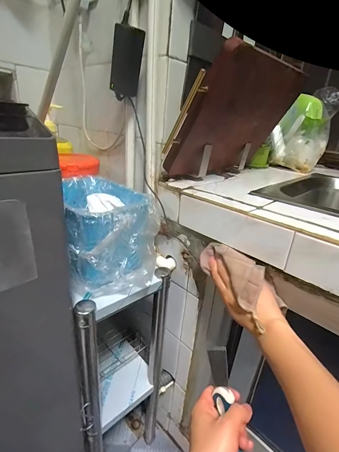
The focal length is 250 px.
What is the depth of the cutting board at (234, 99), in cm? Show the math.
Edge pixels: (266, 52), (171, 178)
Actual size: about 33.5 cm
Size in the image = sqrt((266 - 171)^2 + (178 - 52)^2) = 158 px
Depth = focal length * actual size / size in the image = 250 * 33.5 / 158 = 53.0 cm
